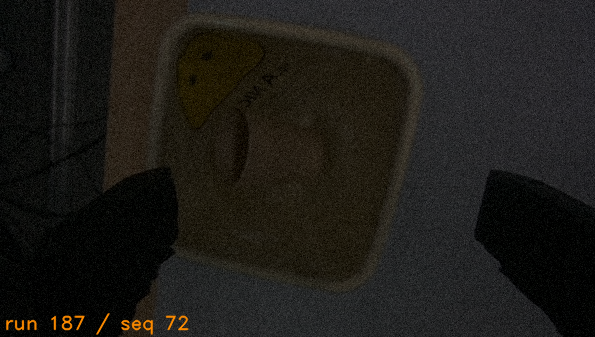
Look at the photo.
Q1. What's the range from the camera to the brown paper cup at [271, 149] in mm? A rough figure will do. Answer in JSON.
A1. {"value_mm": 240}

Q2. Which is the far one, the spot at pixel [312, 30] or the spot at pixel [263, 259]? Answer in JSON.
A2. {"value": "spot at pixel [263, 259]"}

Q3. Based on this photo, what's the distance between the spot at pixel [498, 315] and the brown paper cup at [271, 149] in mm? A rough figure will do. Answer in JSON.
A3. {"value_mm": 318}

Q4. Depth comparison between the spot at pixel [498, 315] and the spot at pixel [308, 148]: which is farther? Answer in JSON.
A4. {"value": "spot at pixel [498, 315]"}

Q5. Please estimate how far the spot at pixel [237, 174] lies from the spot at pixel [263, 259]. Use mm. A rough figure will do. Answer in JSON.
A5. {"value_mm": 90}

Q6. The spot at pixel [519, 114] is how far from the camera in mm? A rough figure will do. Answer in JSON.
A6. {"value_mm": 298}

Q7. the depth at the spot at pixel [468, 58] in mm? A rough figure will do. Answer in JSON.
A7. {"value_mm": 295}

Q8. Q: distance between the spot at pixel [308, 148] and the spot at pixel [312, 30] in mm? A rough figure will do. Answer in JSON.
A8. {"value_mm": 115}

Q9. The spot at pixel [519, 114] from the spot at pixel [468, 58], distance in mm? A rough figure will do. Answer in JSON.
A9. {"value_mm": 76}

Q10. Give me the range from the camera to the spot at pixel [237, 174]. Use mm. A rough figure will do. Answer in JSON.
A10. {"value_mm": 274}

